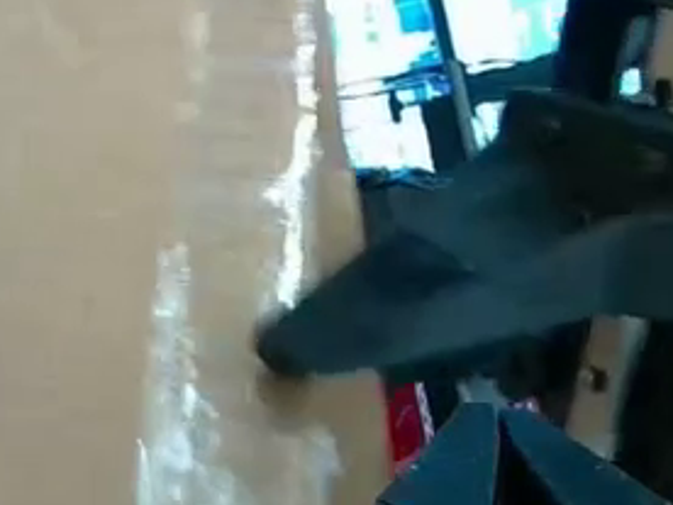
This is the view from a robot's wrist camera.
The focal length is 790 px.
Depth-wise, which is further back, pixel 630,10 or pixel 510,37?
pixel 510,37

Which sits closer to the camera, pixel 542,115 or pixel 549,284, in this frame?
pixel 549,284

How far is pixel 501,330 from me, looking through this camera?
approximately 0.133 meters

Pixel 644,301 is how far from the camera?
approximately 0.139 meters

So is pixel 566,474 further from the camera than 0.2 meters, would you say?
no

